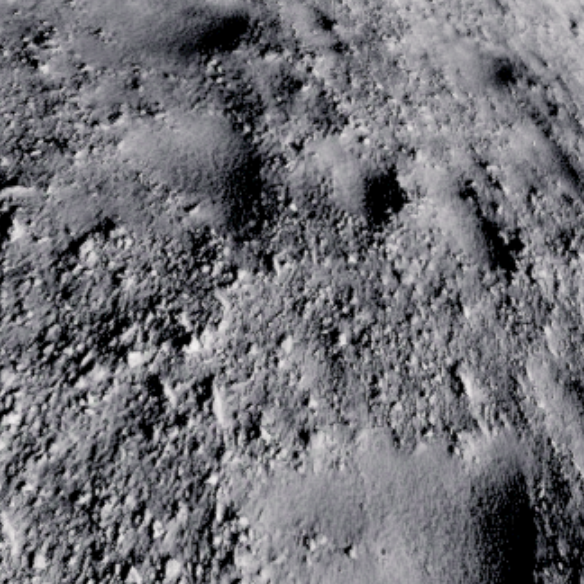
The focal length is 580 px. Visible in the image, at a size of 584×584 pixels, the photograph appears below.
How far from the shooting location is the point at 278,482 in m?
2.80

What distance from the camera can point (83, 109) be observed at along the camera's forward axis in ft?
11.3

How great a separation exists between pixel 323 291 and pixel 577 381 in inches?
77.4

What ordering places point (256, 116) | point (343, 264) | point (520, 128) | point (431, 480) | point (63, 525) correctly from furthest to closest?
point (520, 128) > point (256, 116) > point (343, 264) > point (431, 480) > point (63, 525)

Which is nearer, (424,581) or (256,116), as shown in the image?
(424,581)

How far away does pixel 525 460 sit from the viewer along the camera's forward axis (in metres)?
3.54

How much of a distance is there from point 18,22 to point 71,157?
1.26m

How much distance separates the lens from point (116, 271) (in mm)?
2958

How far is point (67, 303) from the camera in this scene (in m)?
2.76

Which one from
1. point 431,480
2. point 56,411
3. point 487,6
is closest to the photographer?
point 56,411

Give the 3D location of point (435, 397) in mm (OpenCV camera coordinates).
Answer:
(820, 575, 3485)

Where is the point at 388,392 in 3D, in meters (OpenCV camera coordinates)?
(0.53, 0.53, 3.35)

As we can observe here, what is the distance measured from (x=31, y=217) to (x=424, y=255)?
2587 mm

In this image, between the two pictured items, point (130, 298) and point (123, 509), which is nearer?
point (123, 509)

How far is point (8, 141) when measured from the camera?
3086 millimetres

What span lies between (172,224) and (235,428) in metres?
1.18

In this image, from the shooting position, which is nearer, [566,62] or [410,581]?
[410,581]

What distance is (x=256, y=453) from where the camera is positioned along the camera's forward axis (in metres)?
2.82

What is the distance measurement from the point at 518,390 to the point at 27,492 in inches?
112

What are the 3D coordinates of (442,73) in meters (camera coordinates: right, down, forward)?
(1.65, -2.41, 6.03)

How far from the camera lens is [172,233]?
10.6 feet

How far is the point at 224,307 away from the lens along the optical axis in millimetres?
3145

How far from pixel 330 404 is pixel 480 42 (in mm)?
6008
